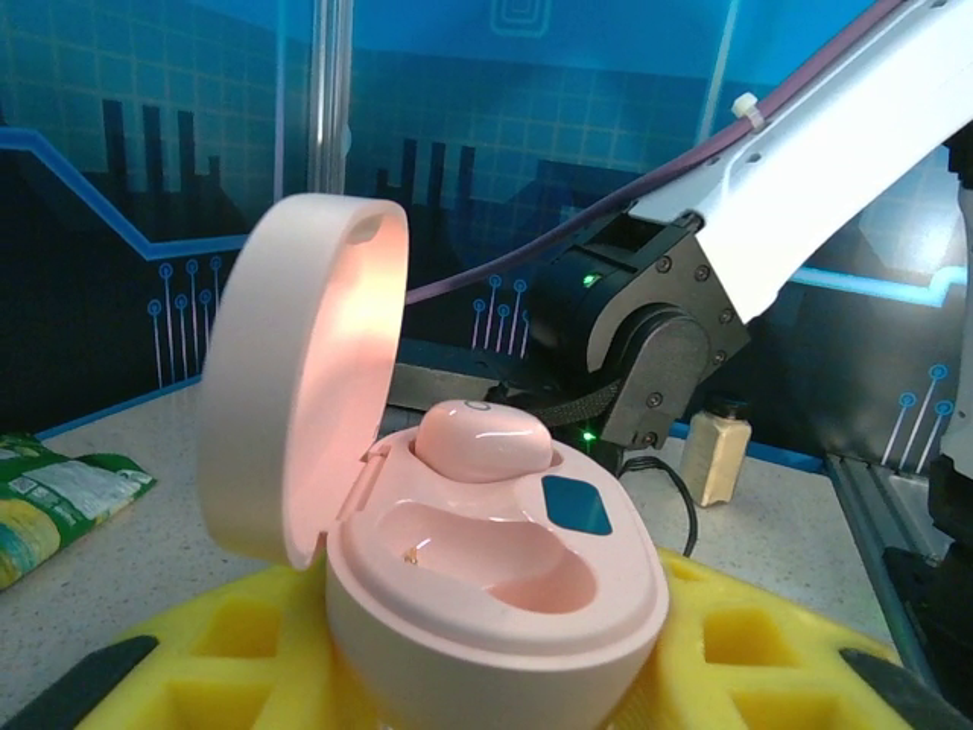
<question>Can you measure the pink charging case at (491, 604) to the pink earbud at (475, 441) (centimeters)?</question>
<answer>~2.7 centimeters</answer>
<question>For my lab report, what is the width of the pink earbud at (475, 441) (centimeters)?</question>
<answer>~1.1 centimeters</answer>
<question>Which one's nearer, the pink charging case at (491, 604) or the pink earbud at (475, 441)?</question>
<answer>the pink charging case</answer>
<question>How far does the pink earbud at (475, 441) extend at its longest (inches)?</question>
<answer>~0.8 inches</answer>
